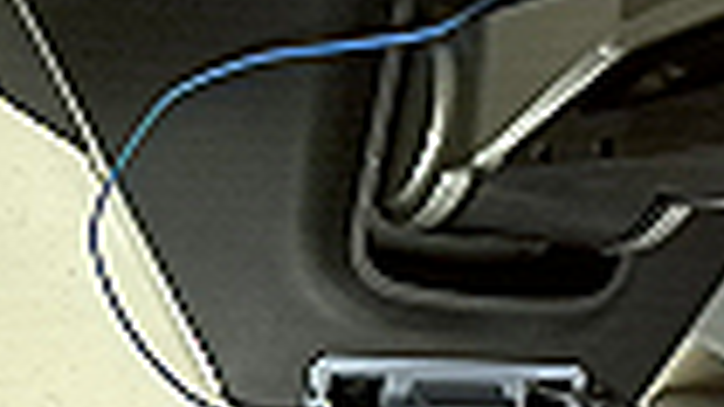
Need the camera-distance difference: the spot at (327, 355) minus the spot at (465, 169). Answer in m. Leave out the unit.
0.065
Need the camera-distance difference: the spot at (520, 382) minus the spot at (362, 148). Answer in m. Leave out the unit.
0.082
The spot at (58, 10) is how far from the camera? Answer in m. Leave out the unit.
0.356
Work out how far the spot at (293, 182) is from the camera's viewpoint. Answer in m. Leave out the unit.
0.396
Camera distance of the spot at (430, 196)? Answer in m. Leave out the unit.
0.363
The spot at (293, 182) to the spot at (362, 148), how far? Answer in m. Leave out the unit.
0.049
